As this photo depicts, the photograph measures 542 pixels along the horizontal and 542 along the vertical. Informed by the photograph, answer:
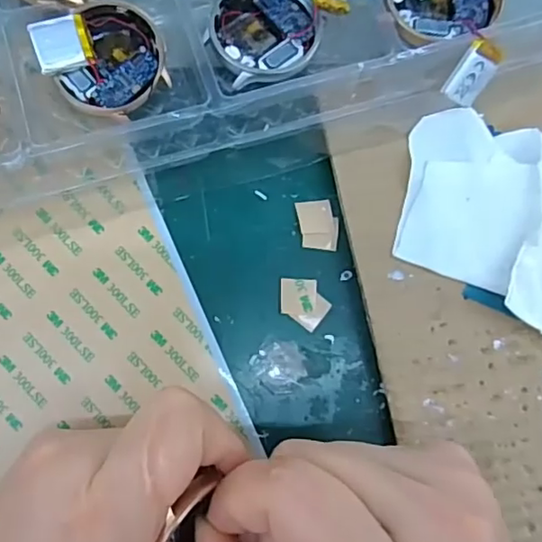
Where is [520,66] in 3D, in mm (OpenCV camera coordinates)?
(100, -85, 262)

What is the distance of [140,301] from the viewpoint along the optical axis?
232 mm

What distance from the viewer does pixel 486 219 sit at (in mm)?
259

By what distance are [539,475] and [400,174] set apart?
5.23 inches

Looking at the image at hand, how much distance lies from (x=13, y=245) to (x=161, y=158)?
7.3 cm

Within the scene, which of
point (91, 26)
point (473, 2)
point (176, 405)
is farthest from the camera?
point (473, 2)

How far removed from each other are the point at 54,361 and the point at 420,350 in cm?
14.9

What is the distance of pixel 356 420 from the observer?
247 mm

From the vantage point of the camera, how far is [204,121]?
0.240 m

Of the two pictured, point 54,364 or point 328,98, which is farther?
point 328,98

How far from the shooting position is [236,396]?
23.5 cm

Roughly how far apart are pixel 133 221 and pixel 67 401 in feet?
0.261

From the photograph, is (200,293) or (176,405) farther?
(200,293)

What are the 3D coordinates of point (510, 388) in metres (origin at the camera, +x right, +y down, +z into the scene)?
(0.093, 0.048, 0.254)

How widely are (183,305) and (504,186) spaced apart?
0.142 meters

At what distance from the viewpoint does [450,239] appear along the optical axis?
255 millimetres

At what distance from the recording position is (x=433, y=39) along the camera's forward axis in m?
0.236

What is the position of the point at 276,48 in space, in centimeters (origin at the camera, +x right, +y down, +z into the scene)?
(0.0, -8.9, 23.2)

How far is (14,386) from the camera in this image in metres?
0.214

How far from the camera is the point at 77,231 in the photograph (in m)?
0.231

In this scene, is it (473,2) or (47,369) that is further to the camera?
(473,2)

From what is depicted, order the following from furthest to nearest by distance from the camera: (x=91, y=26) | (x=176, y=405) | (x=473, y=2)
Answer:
(x=473, y=2) → (x=91, y=26) → (x=176, y=405)

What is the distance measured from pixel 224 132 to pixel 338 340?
0.331ft
